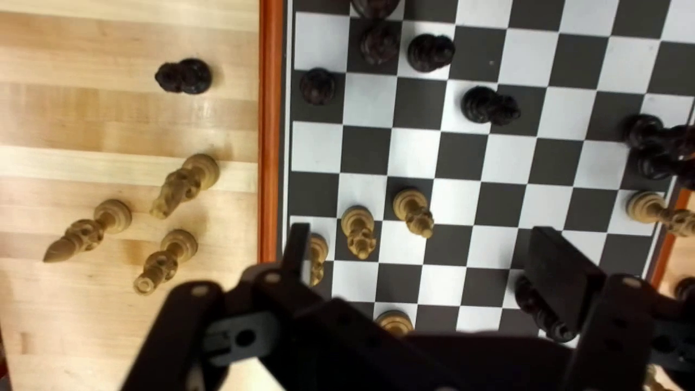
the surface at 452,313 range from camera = 37.8 centimetres.
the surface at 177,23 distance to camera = 31.7 centimetres.
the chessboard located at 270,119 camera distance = 32.5 centimetres.
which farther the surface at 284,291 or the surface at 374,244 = The surface at 374,244.
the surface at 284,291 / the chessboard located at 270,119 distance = 23.9 centimetres.
